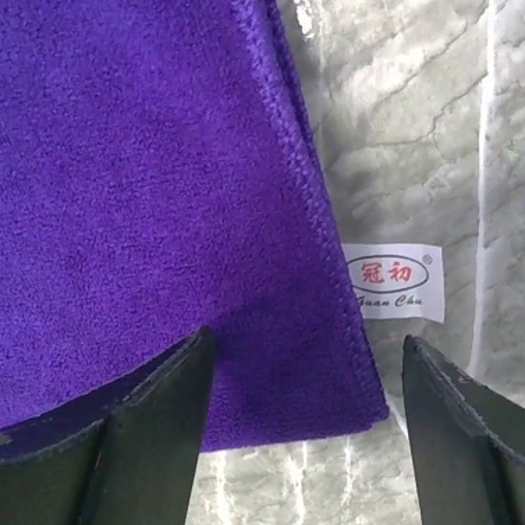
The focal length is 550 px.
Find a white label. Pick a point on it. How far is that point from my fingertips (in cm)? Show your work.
Where the fingertips would meet: pixel (306, 345), depth ≈ 14.9 cm
White label: pixel (392, 280), depth ≈ 15.4 cm
Forward = object depth − fingertip depth = 15.4 − 14.9 = 0.5 cm
Right of the fingertips ≈ 2.4 cm
Down from the fingertips ≈ -1.8 cm
Total distance = √(forward² + right² + down²) = √(0.5² + 2.4² + (-1.8)²) = 3.0 cm
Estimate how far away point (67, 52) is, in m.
0.126
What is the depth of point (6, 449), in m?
0.069
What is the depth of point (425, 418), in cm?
11.5
